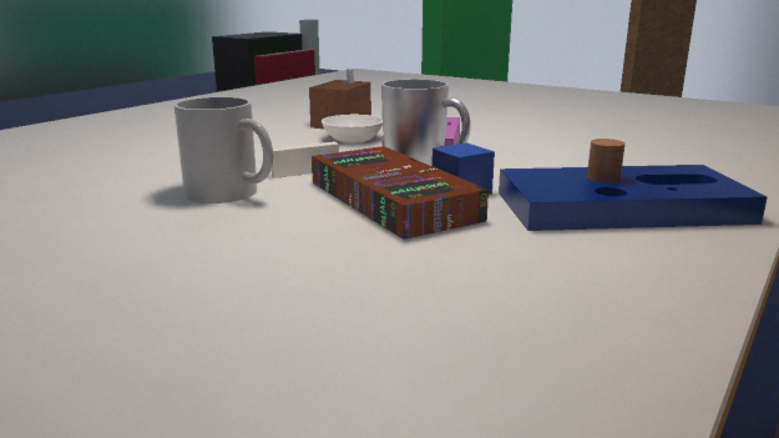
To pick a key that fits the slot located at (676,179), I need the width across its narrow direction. about 3 centimeters
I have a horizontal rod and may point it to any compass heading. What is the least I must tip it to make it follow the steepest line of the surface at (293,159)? about 90°
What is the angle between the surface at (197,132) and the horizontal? about 90°
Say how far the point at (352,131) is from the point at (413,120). about 15 centimeters
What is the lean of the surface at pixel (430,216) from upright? about 0°
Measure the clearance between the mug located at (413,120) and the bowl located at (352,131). about 7 centimeters
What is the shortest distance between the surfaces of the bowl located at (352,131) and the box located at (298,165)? about 10 centimeters
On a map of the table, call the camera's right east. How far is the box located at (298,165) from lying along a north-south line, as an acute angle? about 65°
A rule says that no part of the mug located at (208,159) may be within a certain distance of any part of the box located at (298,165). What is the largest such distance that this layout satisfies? about 3 centimeters
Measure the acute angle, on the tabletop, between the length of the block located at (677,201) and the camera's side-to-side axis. about 5°
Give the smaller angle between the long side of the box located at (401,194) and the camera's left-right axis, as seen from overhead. about 60°
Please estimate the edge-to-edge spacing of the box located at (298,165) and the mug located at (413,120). about 5 centimeters
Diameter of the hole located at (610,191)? about 3 centimeters
